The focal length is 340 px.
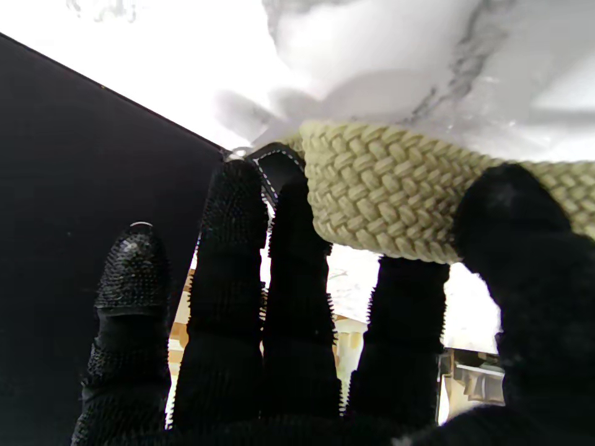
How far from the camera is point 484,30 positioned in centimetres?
8.6

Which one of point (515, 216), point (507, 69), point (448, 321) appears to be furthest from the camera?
point (448, 321)

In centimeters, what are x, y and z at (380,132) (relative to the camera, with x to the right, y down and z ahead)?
(2.1, -2.3, 8.7)

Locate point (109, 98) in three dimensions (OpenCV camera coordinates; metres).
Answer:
(-0.075, -0.050, 0.133)

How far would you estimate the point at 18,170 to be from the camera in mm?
111

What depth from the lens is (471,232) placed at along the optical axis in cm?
7.5

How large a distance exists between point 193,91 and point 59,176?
5.8cm

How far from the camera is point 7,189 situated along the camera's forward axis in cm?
10.9

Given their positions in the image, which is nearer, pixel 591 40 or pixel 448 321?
pixel 591 40

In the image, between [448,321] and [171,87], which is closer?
[171,87]

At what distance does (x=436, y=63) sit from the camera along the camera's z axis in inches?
3.83

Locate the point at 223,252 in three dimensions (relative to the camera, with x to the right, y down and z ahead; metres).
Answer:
(-0.019, 0.007, 0.085)

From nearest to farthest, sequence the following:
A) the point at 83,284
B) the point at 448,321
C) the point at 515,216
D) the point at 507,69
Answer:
the point at 515,216 → the point at 507,69 → the point at 83,284 → the point at 448,321

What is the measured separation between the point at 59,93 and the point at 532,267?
154 mm

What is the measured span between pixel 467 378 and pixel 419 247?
2640mm

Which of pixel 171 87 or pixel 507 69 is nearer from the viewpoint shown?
pixel 507 69

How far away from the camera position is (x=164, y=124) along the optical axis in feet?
0.477

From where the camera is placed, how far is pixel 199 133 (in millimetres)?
155

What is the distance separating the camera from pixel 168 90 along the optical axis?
0.426ft

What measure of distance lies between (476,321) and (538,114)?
0.449 meters

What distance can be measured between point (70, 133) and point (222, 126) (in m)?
0.057

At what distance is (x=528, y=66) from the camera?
0.305ft
